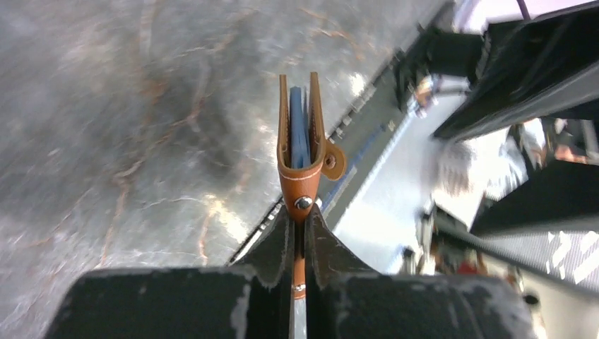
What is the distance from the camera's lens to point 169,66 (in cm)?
15.1

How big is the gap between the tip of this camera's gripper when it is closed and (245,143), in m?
0.08

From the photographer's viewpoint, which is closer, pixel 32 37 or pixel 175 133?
pixel 32 37

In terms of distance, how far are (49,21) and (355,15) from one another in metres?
0.23

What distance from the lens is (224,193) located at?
0.680 ft

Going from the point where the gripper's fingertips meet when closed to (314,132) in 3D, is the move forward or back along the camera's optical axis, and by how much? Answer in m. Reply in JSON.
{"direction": "back", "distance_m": 0.030}

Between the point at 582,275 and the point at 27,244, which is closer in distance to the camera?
the point at 27,244

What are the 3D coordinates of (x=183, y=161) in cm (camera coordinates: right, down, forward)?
(-6.9, -0.5, 17.4)

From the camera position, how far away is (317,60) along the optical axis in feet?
0.81

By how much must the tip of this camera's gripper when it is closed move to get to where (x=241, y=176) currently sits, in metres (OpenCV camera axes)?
(-0.042, -0.014, 0.067)

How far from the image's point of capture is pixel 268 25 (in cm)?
19.4

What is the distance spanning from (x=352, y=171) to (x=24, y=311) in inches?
11.66

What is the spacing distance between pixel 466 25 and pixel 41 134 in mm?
627

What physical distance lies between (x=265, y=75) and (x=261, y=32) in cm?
2.6

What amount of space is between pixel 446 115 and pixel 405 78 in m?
0.34

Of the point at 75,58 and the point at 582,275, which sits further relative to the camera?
the point at 582,275

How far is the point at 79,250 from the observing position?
14.3 cm

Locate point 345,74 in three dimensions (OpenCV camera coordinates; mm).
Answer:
(39, -91, 288)

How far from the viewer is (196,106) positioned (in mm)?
170

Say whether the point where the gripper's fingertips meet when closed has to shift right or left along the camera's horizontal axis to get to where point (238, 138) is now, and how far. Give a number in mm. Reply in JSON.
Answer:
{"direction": "left", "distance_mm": 42}

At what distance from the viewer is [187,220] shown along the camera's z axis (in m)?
0.19

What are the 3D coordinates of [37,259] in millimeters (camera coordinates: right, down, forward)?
(-115, 38, 130)

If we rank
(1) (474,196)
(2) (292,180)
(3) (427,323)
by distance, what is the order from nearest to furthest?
1. (3) (427,323)
2. (2) (292,180)
3. (1) (474,196)

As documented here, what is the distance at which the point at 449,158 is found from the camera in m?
0.71

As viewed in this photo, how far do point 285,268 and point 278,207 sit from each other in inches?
7.59

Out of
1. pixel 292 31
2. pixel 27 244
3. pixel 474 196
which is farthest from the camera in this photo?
pixel 474 196

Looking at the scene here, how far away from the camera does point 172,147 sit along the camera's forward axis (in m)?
0.17
